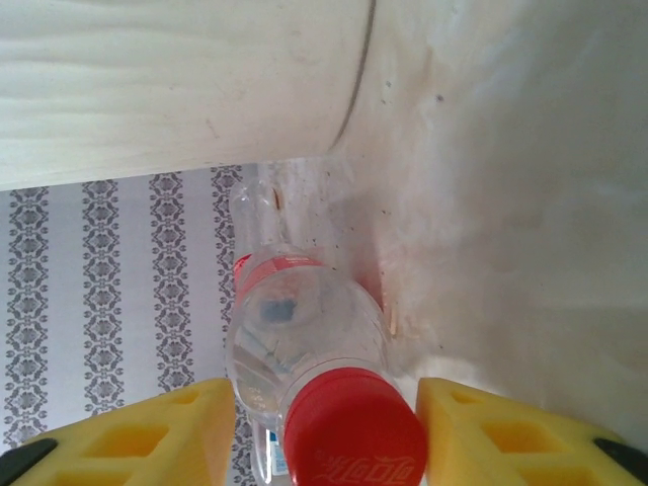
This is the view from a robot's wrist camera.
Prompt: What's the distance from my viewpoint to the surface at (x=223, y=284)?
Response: 33.9in.

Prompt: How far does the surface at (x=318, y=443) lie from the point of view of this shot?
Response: 3.2in.

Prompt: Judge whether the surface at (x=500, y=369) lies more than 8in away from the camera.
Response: No.

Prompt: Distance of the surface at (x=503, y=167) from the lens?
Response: 3.4in.

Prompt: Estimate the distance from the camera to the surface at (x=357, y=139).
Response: 7.2in.

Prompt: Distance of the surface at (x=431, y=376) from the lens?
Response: 5.1in.

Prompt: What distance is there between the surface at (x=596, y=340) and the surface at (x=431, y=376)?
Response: 2.7in.

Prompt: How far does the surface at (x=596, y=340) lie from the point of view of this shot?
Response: 2.6in.

